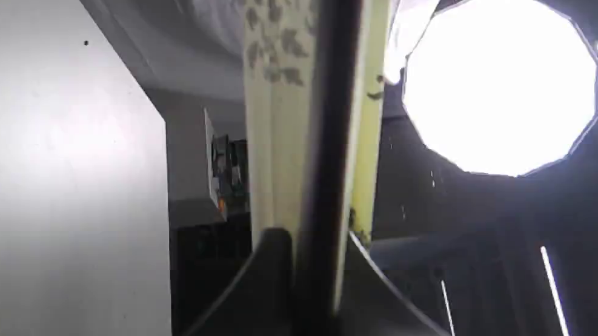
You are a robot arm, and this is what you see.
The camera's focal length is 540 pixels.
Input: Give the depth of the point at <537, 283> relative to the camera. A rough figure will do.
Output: approx. 180 inches
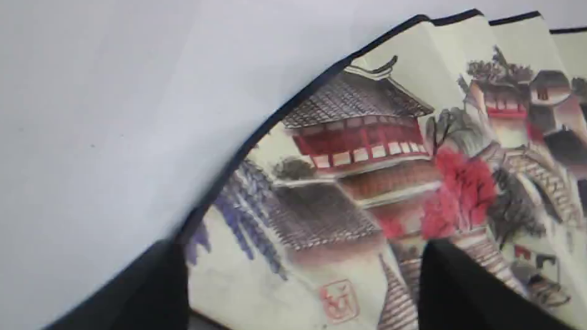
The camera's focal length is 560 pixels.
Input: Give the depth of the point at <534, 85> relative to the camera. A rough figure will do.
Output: approx. 12 inches
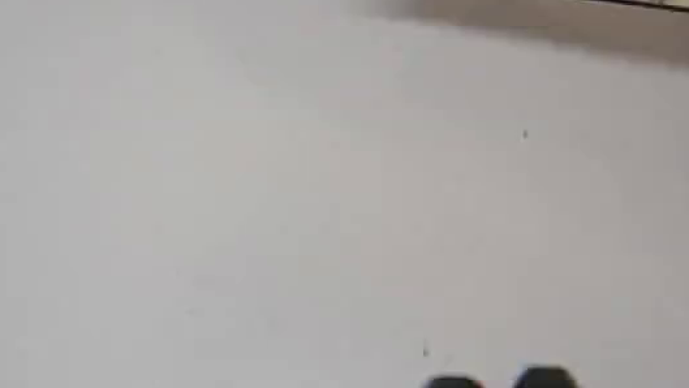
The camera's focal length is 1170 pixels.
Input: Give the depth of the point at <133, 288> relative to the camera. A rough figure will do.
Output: approx. 12 inches
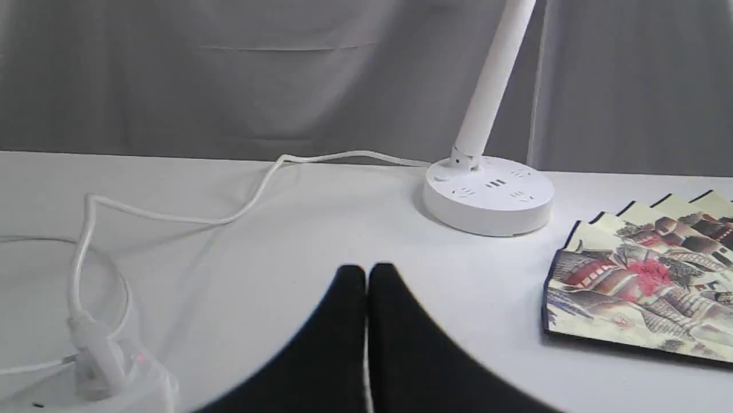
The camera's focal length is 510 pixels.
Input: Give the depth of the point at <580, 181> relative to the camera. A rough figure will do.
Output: approx. 26 inches
